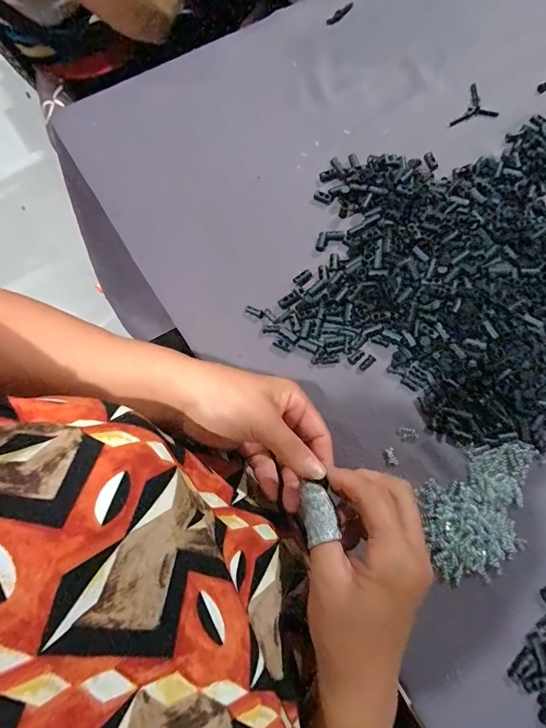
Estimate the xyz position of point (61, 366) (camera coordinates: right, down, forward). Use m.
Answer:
(-0.158, 0.002, 0.286)

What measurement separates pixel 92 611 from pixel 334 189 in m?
0.407

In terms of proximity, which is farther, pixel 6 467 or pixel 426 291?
pixel 426 291

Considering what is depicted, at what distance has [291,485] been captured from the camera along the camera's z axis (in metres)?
0.297

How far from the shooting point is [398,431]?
34.8 centimetres

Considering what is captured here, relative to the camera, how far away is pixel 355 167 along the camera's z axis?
417 mm

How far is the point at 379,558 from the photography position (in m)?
0.221

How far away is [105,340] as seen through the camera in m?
0.301

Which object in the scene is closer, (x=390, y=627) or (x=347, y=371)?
(x=390, y=627)

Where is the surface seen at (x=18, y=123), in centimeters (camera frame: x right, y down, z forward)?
(-81.9, -77.5, 123.2)

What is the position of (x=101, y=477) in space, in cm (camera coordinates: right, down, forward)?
(-8.8, 5.8, 19.5)

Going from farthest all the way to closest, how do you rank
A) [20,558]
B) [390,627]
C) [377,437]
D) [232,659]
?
[377,437]
[390,627]
[232,659]
[20,558]

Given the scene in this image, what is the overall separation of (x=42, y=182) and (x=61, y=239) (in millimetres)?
158

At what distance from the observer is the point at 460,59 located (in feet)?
1.551

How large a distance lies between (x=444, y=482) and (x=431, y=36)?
538mm

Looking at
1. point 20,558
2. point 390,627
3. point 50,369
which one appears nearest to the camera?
point 20,558

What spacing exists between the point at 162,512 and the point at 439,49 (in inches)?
23.82

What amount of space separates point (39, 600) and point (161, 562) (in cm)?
5.4

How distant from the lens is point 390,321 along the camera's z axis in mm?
362

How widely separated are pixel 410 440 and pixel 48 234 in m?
1.192

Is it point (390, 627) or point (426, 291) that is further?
point (426, 291)

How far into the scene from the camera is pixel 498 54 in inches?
18.89

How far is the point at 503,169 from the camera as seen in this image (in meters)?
0.413
